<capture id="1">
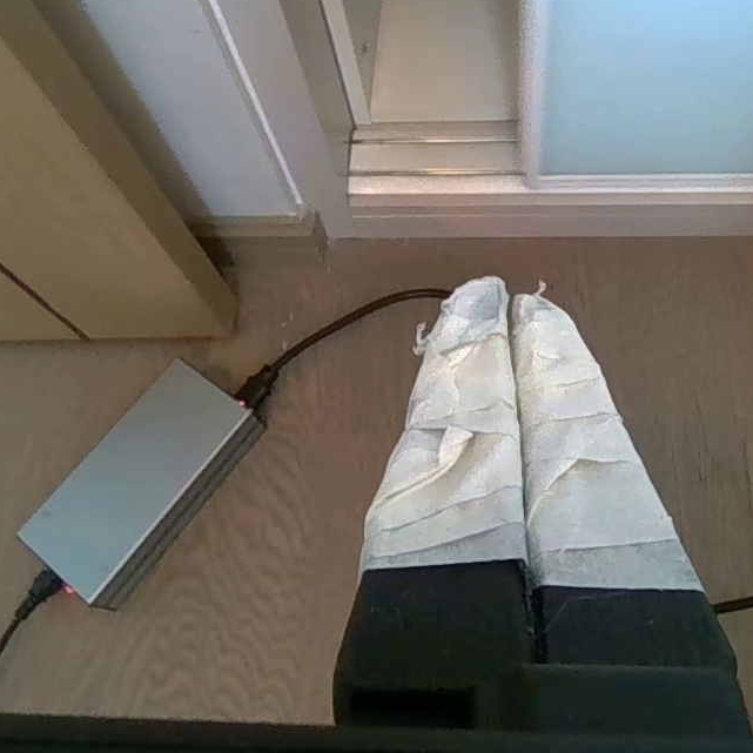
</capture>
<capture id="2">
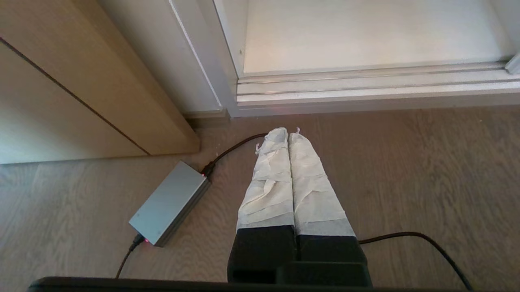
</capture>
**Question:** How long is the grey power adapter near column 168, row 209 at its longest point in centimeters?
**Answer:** 21.1

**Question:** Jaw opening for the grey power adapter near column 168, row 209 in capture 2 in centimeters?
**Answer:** 10.9

